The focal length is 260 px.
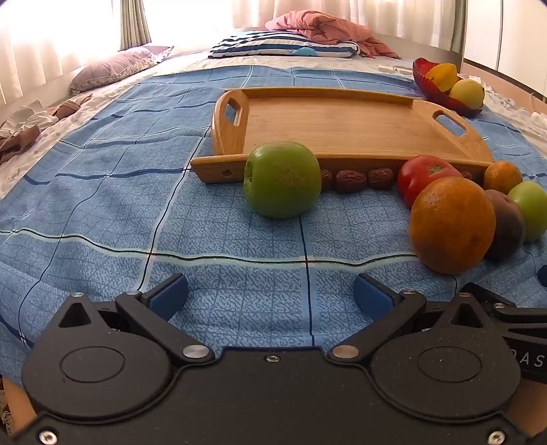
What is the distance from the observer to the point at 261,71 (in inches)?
22.72

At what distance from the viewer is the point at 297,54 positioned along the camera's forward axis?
0.96 metres

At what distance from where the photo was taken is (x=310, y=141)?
27.8 cm

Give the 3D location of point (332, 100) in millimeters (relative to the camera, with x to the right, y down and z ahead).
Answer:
(101, -196, 393)

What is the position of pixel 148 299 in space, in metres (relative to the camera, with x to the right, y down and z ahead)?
(-0.052, 0.035, 0.094)

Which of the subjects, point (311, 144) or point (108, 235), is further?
point (311, 144)

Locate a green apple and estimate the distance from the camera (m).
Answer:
[281,180], 0.167 m

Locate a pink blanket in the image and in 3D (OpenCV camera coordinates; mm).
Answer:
(317, 27), at (208, -867, 925)

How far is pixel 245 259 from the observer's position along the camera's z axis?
0.528 ft

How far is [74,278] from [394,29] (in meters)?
1.96

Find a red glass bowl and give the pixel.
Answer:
(430,85)

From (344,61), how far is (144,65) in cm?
104.8

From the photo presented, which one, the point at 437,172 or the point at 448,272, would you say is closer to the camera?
the point at 448,272

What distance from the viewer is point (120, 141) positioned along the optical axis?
0.31 meters

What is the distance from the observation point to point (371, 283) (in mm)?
117

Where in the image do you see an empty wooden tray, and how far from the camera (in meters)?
(342,126), 0.311 meters

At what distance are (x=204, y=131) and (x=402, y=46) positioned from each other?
1769mm

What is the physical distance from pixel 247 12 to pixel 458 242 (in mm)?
1753

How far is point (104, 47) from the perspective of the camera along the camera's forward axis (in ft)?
3.37

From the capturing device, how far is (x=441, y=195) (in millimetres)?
133

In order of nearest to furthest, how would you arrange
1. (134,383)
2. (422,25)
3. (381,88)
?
(134,383) → (381,88) → (422,25)
